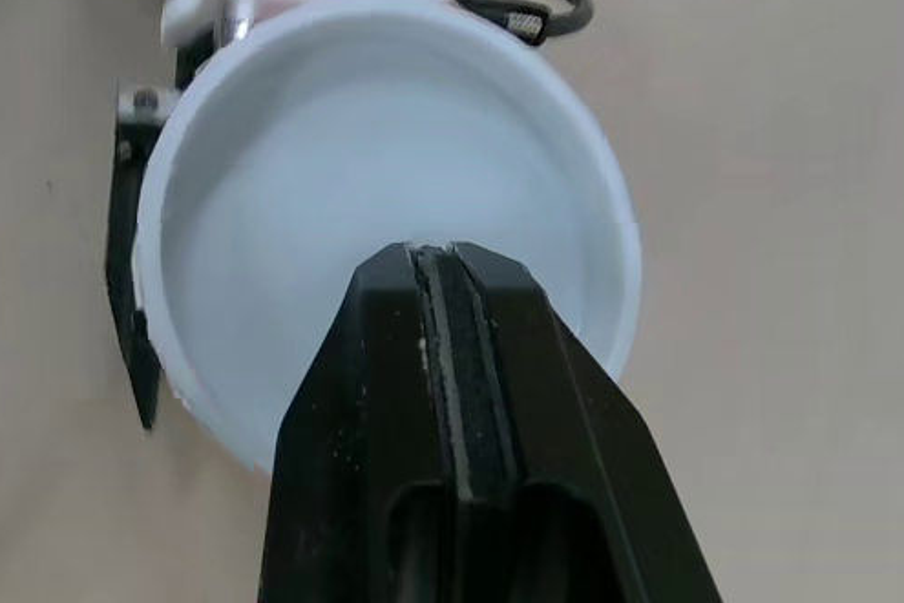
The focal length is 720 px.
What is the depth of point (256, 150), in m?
0.103
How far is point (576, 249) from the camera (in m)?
0.106
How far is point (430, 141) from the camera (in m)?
0.106
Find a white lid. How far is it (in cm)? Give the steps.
Position in the image: (388, 212)
Opposite edges: (140, 276), (611, 152)
Size in the image = sqrt((611 - 140)**2 + (276 - 152)**2) = 487 px
True size ~ 6.7 cm
Depth = focal length * true size / size in the image = 720 * 6.7 / 487 = 9.9 cm
